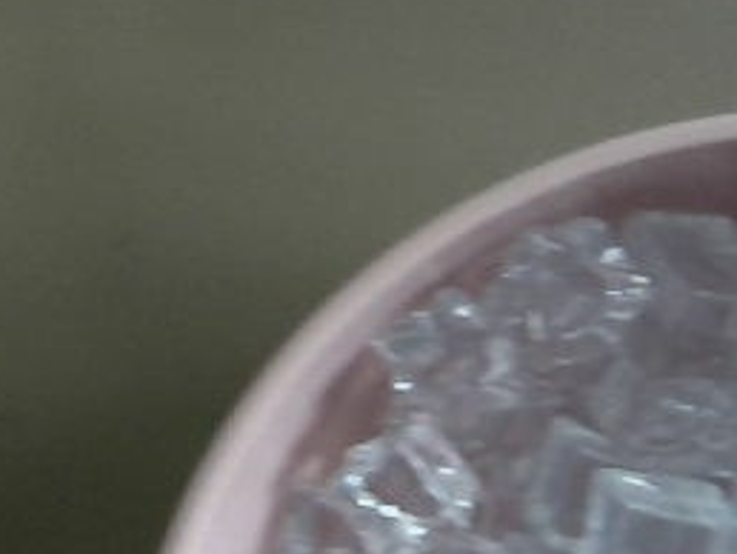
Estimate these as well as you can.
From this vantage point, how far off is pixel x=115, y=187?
About 28.8cm
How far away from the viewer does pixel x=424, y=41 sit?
About 28.8cm
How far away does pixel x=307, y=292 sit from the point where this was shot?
About 29.0cm
